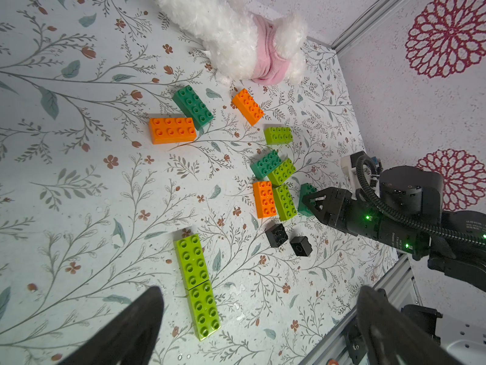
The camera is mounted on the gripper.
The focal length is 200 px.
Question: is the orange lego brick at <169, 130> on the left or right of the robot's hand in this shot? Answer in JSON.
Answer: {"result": "left"}

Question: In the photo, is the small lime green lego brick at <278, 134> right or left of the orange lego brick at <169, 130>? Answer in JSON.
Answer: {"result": "right"}

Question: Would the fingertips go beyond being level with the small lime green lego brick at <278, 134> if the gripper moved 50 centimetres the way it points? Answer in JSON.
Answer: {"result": true}

